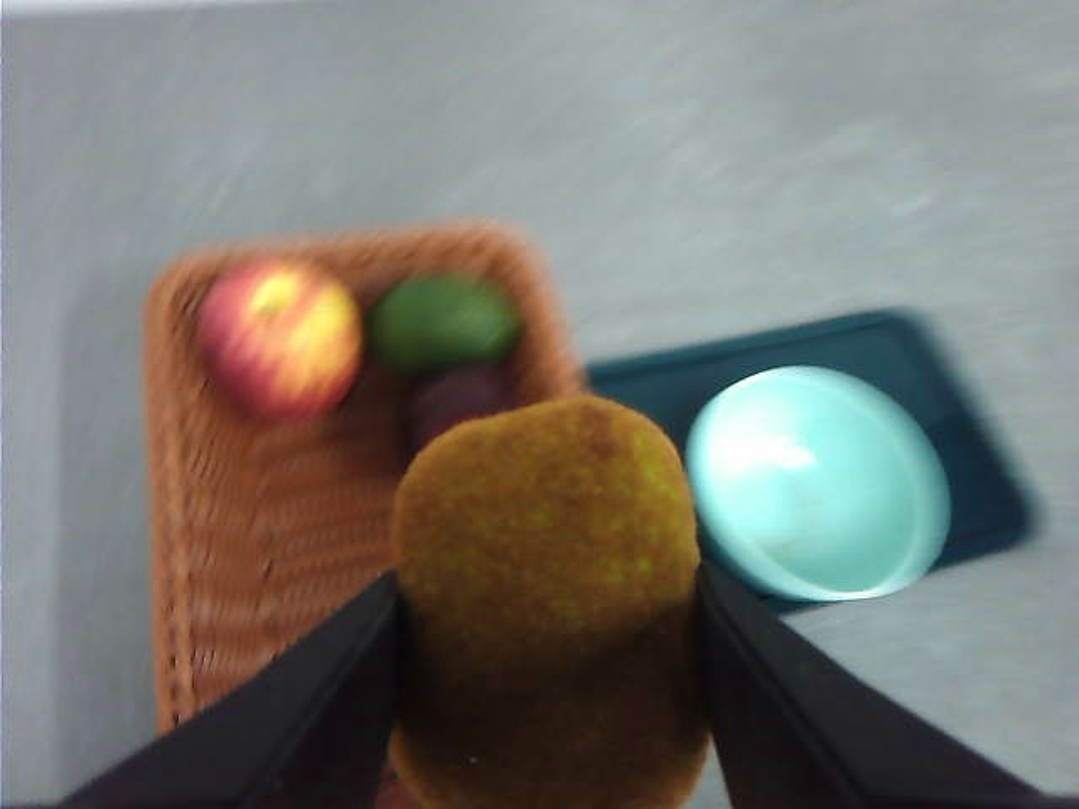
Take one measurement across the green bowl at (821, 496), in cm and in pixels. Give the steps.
Real size ~ 12.2 cm
Edges: (795, 366), (842, 599)
Size in pixels = sqrt((842 - 795)**2 + (599 - 366)**2) = 238 px
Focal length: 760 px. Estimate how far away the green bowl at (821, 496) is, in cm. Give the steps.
Depth = focal length * real size / size in pixels = 760 * 12.2 / 238 = 39.0 cm
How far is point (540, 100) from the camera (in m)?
0.559
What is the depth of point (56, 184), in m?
0.465
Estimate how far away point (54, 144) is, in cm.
48.0
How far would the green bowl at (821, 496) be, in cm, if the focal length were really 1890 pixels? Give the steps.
Depth = focal length * real size / size in pixels = 1890 * 12.2 / 238 = 96.9 cm
